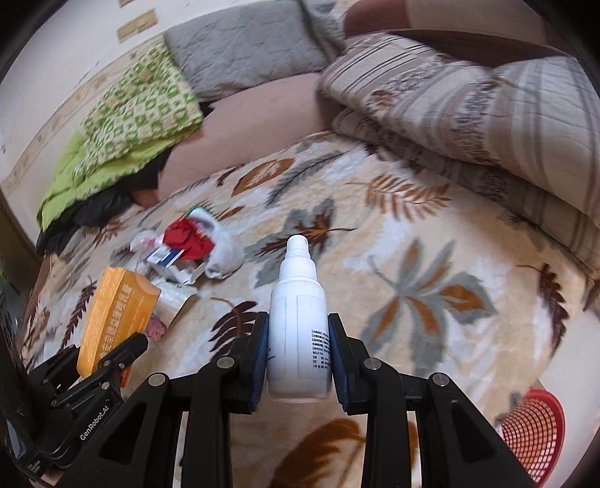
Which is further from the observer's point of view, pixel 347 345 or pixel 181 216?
pixel 181 216

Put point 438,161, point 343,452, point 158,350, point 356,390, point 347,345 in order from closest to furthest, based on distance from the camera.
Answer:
point 356,390
point 347,345
point 343,452
point 158,350
point 438,161

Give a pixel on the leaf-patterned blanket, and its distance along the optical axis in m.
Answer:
(431, 232), 0.255 m

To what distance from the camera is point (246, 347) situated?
0.276 feet

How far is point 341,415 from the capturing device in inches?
5.85

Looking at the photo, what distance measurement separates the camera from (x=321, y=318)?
3.93 inches

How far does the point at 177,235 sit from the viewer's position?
278mm

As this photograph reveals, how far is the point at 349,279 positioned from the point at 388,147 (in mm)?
366

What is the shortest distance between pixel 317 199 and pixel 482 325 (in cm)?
29.5

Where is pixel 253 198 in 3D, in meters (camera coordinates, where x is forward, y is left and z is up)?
(0.410, 0.078, 0.113)

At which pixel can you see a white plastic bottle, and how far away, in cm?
(298, 319), 9.4 cm

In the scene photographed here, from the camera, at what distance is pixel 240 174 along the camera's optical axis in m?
0.521

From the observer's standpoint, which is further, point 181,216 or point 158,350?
point 181,216

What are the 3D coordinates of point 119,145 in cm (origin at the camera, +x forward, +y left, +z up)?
(44.4, 49.3, 31.7)

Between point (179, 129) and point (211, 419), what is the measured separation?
2.156 feet

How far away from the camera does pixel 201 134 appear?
1.777 feet

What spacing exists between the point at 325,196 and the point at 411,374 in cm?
29.0

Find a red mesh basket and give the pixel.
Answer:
(536,427)

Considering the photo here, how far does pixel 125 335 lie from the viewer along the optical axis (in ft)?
0.453

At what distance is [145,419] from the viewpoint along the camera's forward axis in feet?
0.142
